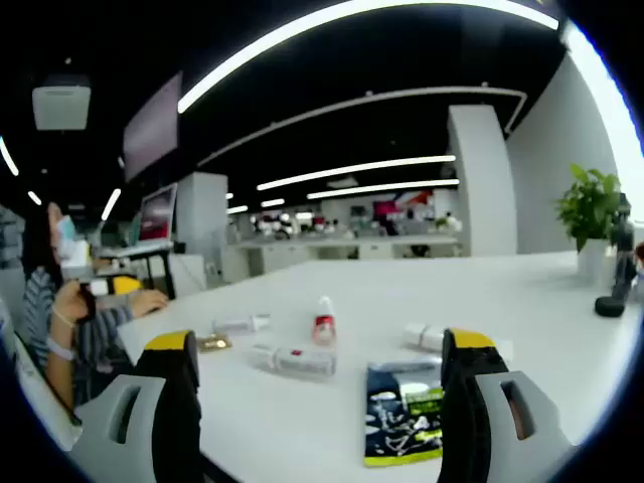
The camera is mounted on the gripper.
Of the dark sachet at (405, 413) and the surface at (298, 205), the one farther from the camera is the surface at (298, 205).
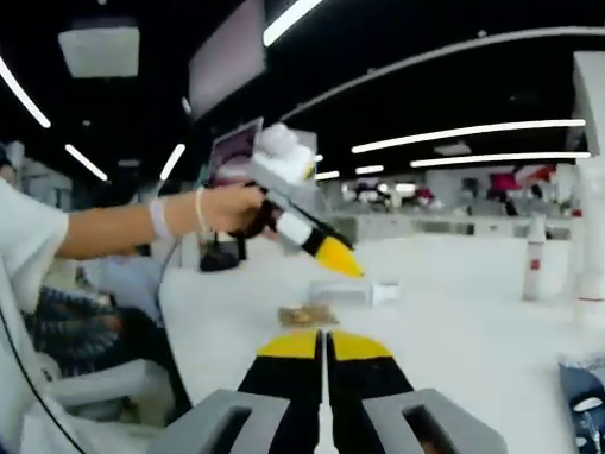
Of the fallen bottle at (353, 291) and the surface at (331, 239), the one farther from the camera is the fallen bottle at (353, 291).
